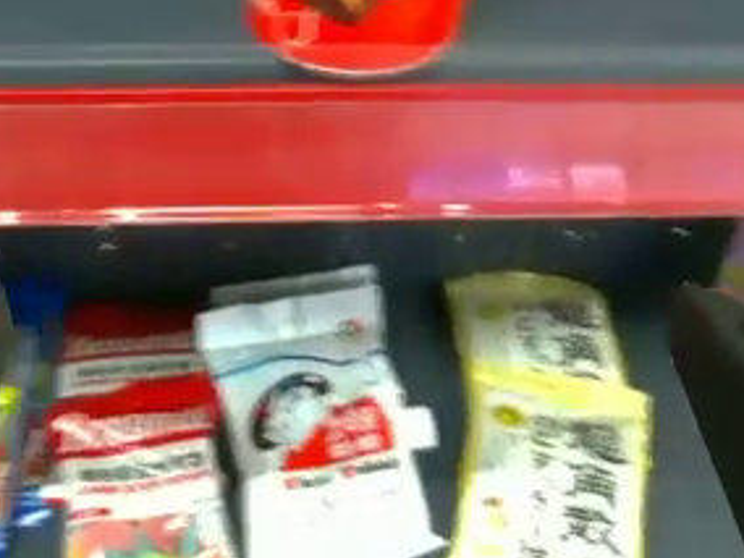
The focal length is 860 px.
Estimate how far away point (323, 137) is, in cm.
25.4
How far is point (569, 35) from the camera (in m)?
0.262
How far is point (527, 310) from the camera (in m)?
0.725
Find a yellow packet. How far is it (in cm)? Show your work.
Location: (548, 433)
Opposite edges: (463, 475), (643, 508)
Apparent size = sqrt((643 - 463)^2 + (508 - 475)^2) = 183 px
True size ≈ 12.9 cm
Depth = focal length * true size / apparent size = 860 * 12.9 / 183 = 60.6 cm
